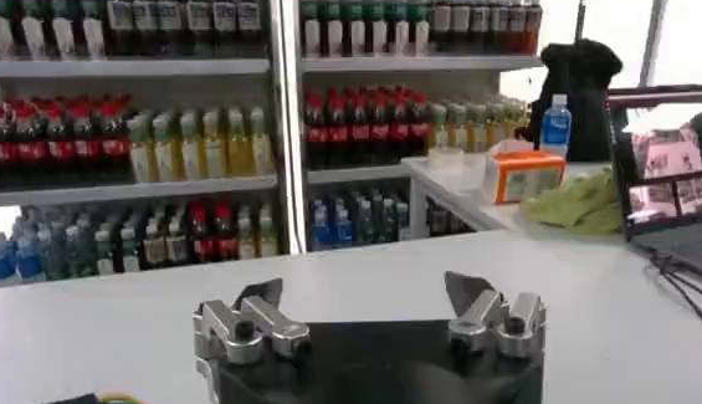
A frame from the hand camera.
The scene depth at point (178, 133) is 1.31 meters.
In camera coordinates, point (423, 195) has a depth of 1.26 meters.
The camera is separated from point (380, 240) by 1.49 meters.
Looking through the camera, point (4, 235) is about 1.28 meters away.
Along the camera's viewing axis, point (67, 249) is 1.28 meters out.
The z-distance from the camera to point (508, 18) is 1.41 meters.
Point (365, 133) and point (380, 240) sit about 0.39 meters from each other.
